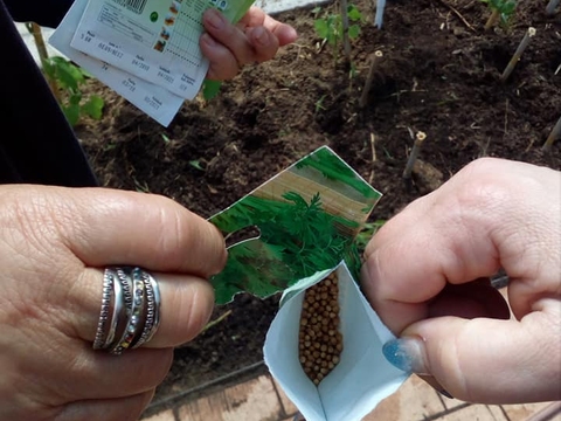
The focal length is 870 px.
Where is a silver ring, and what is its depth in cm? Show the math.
Position in the image: (127, 310)
Opposite edges: (116, 354), (137, 268)
Size in the image = √((137 - 116)² + (354 - 268)²) = 89 px
Real size ≈ 2.2 cm
Distance = focal length · real size / size in the image = 870 · 2.2 / 89 = 21.5 cm
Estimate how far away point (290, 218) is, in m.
0.24
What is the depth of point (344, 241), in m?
0.25
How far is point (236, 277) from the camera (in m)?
0.26
